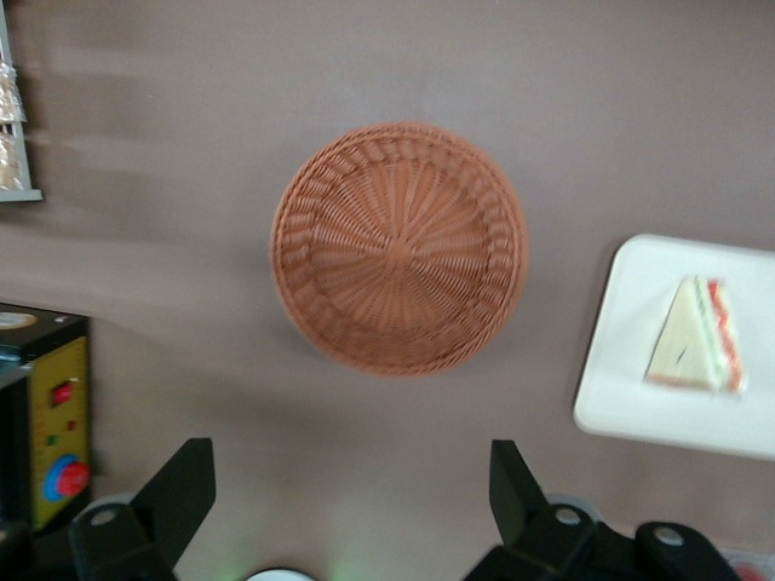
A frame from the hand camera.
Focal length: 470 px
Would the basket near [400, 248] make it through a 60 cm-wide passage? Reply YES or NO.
YES
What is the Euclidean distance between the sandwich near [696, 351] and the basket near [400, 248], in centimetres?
38.7 cm
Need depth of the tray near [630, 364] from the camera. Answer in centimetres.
61.4 cm
